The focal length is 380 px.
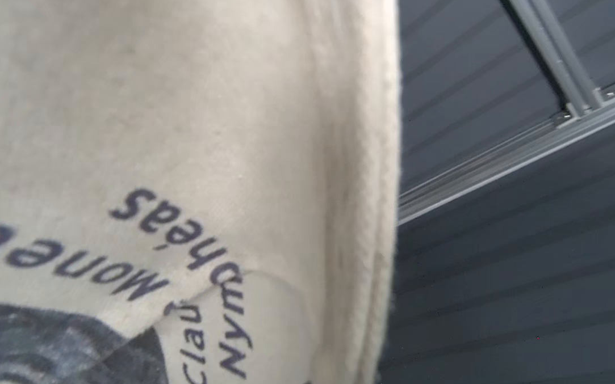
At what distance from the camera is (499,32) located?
50.3cm

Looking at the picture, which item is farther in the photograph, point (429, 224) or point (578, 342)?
point (429, 224)

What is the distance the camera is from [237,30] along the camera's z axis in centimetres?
6.2

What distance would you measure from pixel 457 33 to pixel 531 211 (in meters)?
0.263

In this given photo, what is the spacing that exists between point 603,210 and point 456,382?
0.906ft

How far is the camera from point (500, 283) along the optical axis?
508mm

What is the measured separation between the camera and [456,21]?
509 mm

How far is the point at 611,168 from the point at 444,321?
0.298 meters

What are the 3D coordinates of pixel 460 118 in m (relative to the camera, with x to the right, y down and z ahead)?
(0.252, -0.113, 0.606)

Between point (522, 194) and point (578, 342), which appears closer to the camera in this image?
point (578, 342)

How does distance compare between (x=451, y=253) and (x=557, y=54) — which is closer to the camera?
(x=557, y=54)

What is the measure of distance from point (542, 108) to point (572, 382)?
36.5cm

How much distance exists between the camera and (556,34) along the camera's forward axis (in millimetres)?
475

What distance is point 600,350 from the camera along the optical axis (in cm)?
37.2

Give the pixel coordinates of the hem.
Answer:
[364,271]

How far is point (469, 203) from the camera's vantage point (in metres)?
0.643

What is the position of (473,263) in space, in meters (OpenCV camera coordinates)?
(0.255, 0.101, 0.564)

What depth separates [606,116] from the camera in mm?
512
